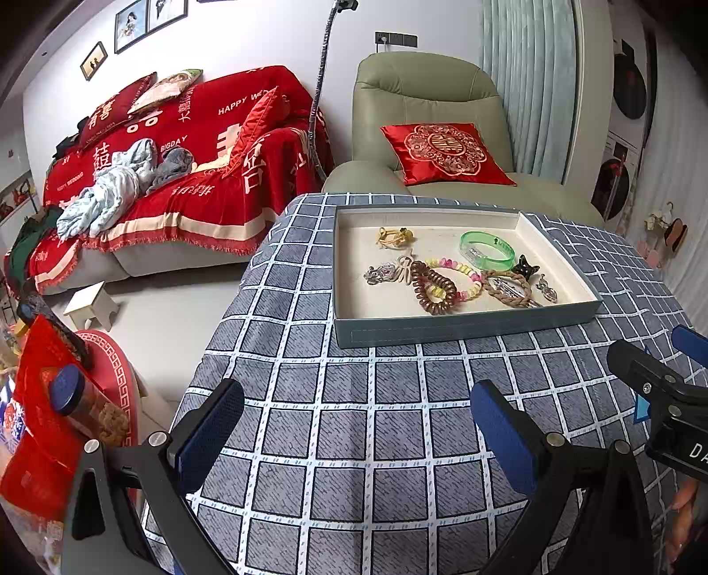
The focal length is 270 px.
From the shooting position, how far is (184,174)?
1.041 m

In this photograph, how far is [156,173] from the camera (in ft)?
3.201

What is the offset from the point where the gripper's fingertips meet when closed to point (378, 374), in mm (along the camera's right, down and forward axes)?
(16, 20, 74)

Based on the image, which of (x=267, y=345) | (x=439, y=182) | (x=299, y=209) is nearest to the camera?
(x=267, y=345)

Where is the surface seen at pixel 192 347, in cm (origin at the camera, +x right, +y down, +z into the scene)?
(-62.9, 17.3, 90.0)

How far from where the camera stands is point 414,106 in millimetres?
962

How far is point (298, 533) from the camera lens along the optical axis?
11.9 cm

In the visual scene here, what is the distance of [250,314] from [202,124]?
1.475 m

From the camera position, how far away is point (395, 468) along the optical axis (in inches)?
5.93

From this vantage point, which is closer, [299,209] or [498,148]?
[299,209]

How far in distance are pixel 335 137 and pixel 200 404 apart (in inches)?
62.77

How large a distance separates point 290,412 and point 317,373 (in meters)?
0.039

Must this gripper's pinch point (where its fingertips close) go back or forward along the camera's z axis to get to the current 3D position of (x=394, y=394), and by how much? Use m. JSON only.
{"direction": "forward", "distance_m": 0.061}

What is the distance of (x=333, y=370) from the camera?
21.0 centimetres

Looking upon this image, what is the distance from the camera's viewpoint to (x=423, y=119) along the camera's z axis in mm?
967

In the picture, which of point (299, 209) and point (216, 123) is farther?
point (216, 123)

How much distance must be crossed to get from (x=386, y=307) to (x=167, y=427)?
1.834 feet

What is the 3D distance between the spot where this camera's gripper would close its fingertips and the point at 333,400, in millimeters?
72

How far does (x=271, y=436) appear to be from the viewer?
16.9 cm

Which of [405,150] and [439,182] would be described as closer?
[439,182]

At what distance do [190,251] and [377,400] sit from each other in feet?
3.414

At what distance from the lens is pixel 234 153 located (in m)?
0.873

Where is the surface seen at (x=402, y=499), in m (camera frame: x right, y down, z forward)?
(0.028, 0.121, 0.135)

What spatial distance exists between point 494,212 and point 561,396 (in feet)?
0.935

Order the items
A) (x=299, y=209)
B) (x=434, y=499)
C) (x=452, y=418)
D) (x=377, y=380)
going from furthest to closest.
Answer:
(x=299, y=209) → (x=377, y=380) → (x=452, y=418) → (x=434, y=499)

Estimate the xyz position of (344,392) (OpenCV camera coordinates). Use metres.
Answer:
(-0.009, 0.067, 0.194)

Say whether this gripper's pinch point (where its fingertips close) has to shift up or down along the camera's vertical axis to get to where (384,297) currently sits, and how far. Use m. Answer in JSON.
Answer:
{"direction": "up", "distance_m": 0.040}
